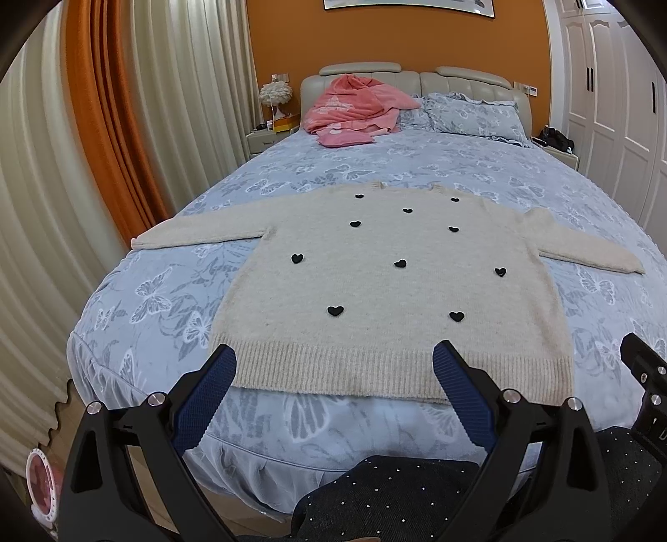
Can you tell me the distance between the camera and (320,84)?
1.52m

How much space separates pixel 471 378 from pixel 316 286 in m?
0.28

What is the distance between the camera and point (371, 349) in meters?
0.27

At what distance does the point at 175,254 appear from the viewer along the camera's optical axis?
18.33 inches

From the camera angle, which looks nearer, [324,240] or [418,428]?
[418,428]

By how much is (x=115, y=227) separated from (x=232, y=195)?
0.75 meters

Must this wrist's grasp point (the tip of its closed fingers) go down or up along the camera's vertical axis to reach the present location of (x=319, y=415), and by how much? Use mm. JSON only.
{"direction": "down", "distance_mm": 103}

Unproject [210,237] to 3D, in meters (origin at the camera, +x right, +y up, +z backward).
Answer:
(-0.254, 0.069, -0.491)

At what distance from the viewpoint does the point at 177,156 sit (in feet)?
3.85

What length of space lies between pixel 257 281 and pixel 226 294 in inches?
1.93

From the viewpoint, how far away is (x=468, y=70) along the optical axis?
49.76 inches

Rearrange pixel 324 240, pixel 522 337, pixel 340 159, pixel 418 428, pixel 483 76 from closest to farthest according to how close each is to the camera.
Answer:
1. pixel 418 428
2. pixel 522 337
3. pixel 324 240
4. pixel 340 159
5. pixel 483 76

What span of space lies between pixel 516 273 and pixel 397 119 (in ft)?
4.25

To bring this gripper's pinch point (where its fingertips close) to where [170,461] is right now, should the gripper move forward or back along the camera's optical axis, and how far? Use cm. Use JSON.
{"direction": "back", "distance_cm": 8.8}

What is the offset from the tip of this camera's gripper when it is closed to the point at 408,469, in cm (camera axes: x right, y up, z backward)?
(5.4, -10.5, -0.4)

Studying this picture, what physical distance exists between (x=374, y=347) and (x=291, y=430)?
0.12m

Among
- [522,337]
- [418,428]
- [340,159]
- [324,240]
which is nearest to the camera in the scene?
[418,428]

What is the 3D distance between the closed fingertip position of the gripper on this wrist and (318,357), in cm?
14.8

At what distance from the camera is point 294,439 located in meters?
0.20

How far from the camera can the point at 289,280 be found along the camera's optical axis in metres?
0.36

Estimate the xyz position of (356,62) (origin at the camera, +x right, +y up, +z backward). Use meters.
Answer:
(0.182, 1.577, -1.462)

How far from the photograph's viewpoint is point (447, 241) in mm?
396

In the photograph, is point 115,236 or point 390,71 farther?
point 390,71

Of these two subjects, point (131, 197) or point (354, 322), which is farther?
point (131, 197)

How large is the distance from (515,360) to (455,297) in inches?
4.50

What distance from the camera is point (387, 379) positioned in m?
0.23

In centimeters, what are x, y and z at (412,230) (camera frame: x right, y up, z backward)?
(14.0, 7.1, -42.9)
